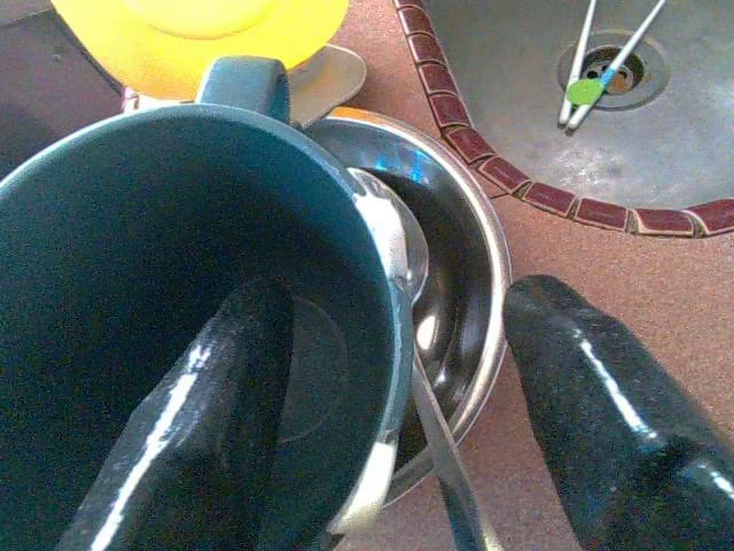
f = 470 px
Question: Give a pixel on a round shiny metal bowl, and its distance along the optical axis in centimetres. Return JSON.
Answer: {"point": [465, 247], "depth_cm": 15.3}

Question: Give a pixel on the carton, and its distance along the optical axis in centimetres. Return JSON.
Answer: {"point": null, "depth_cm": null}

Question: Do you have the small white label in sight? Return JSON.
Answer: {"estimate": false}

